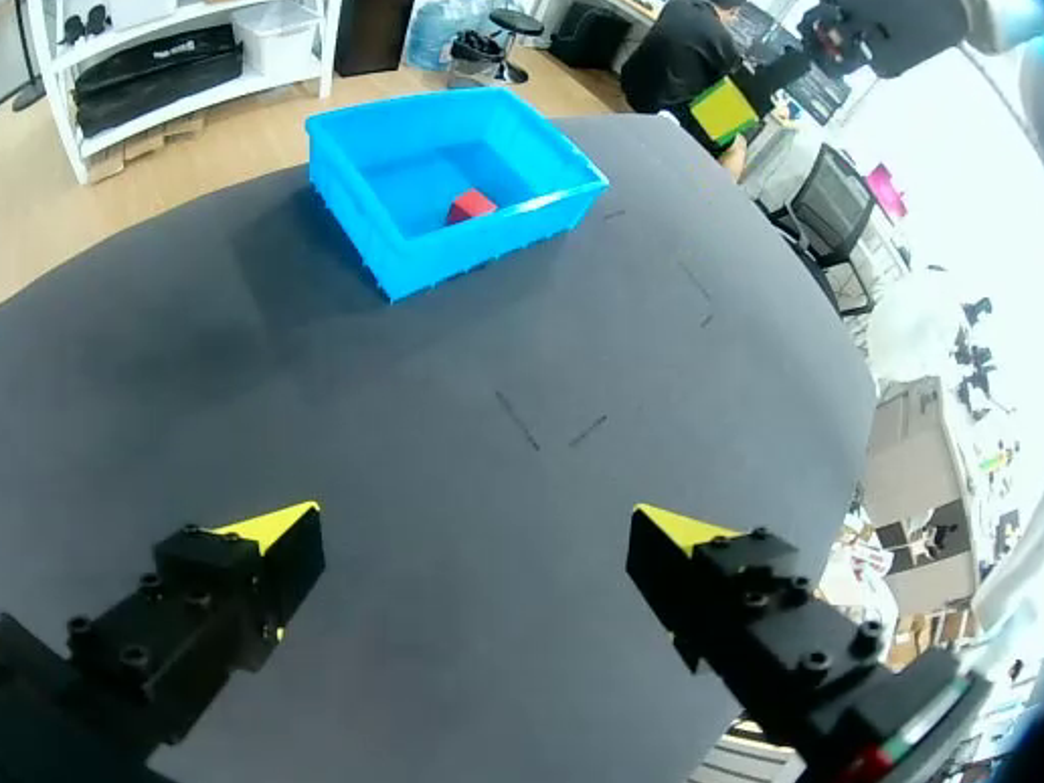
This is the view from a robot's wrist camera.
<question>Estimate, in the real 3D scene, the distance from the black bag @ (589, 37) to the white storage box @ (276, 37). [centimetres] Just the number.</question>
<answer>195.8</answer>
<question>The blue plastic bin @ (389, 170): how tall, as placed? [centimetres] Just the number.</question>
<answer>7.3</answer>
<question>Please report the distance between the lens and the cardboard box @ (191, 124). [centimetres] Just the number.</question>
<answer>119.7</answer>
